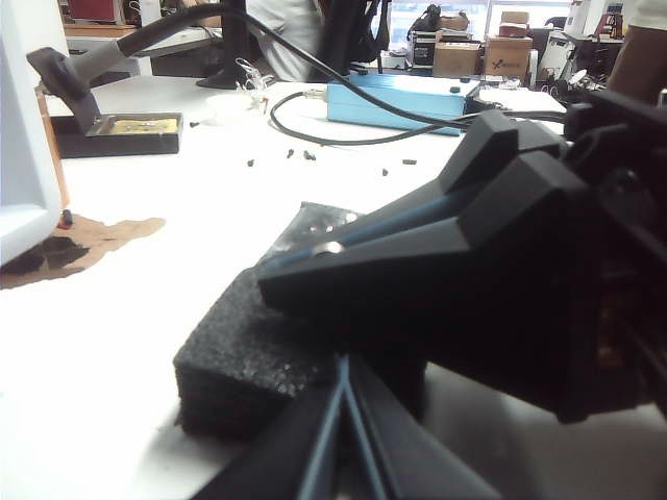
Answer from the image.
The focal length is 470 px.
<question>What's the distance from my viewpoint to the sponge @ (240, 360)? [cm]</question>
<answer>The depth is 12.7 cm.</answer>
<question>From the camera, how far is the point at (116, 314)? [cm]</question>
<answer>Its depth is about 20.1 cm.</answer>
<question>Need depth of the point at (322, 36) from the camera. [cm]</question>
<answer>189.2 cm or so.</answer>
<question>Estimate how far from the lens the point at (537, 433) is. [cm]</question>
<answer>Somewhere near 15.2 cm.</answer>
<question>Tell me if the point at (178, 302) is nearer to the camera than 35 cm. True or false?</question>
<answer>true</answer>
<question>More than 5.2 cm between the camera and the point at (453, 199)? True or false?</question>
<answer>true</answer>
